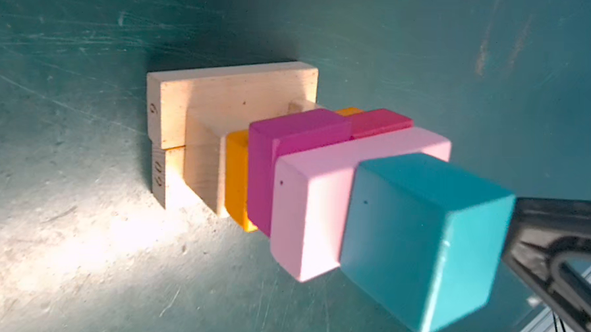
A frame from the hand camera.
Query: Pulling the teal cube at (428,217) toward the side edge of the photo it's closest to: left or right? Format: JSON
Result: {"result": "right"}
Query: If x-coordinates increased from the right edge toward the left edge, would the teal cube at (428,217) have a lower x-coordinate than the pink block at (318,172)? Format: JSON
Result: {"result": "yes"}
